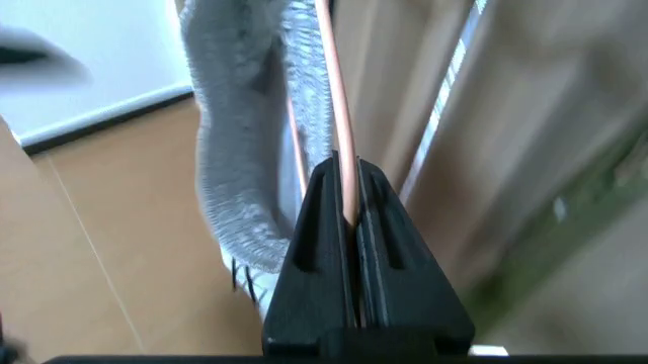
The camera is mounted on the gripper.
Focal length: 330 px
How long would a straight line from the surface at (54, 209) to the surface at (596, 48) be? 1720 mm.
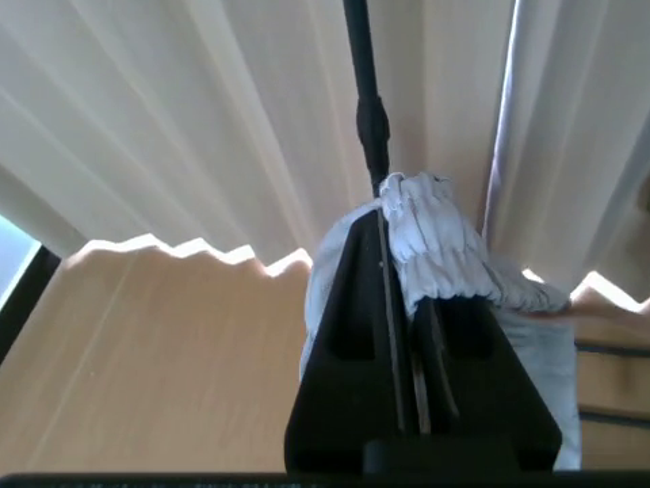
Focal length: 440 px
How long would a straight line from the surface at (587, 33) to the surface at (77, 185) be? 1208 mm.
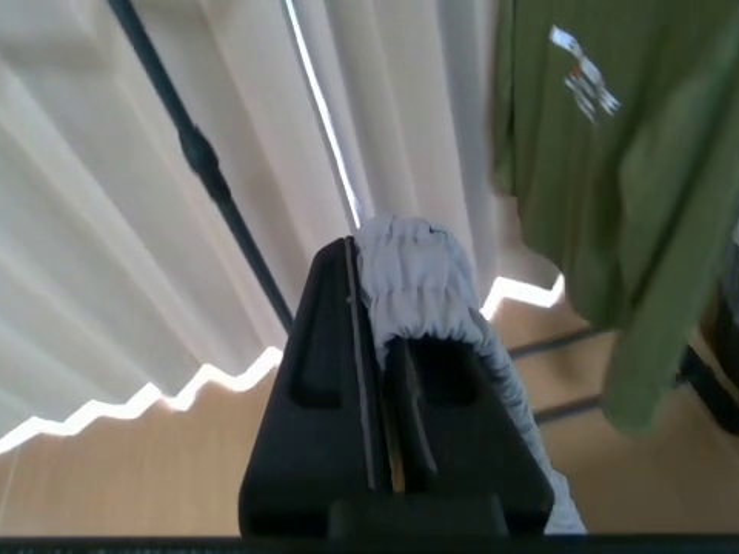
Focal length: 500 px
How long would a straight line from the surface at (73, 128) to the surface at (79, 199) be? 150 mm.
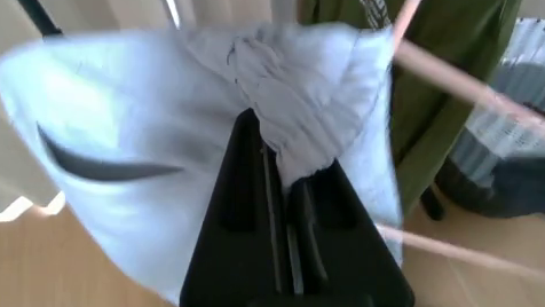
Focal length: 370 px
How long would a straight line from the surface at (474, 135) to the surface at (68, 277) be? 1259 mm.
